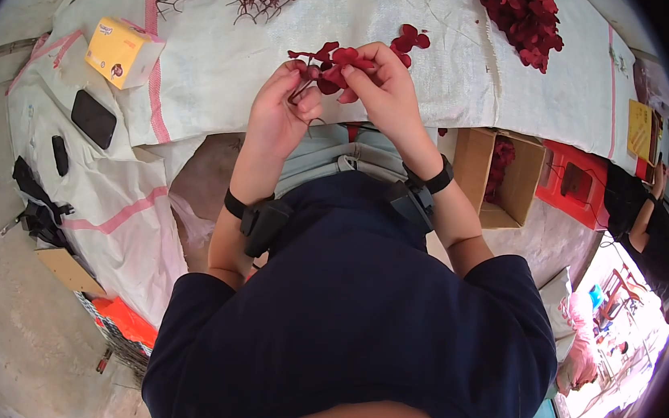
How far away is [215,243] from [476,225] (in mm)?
356

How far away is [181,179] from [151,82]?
2.739ft

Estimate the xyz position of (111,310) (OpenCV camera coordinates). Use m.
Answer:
(-0.764, 0.352, 0.533)

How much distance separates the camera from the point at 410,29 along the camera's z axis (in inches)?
11.16

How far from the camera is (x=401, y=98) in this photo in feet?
0.676

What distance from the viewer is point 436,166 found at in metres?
0.251

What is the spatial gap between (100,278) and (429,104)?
103.1cm

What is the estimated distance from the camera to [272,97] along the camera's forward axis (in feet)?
0.696

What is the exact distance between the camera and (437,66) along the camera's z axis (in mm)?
314

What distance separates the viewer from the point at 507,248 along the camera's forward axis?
1.183 m

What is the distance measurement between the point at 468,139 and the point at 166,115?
947 mm

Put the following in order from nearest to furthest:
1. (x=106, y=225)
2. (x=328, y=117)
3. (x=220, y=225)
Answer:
(x=220, y=225)
(x=328, y=117)
(x=106, y=225)

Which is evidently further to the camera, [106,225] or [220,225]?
[106,225]

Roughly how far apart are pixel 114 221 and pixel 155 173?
18.3cm

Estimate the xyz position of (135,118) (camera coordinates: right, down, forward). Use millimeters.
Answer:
(-355, -169, 315)

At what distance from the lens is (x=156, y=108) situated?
314 mm

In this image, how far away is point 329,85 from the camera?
24.6 cm

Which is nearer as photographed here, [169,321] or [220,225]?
[169,321]

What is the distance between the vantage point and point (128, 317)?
21.94 inches

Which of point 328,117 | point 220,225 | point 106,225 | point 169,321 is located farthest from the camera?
point 106,225

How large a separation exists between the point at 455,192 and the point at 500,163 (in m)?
0.925

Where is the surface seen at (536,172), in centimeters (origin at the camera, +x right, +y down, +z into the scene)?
(84.9, -15.7, 76.7)

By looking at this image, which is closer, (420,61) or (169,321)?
(169,321)
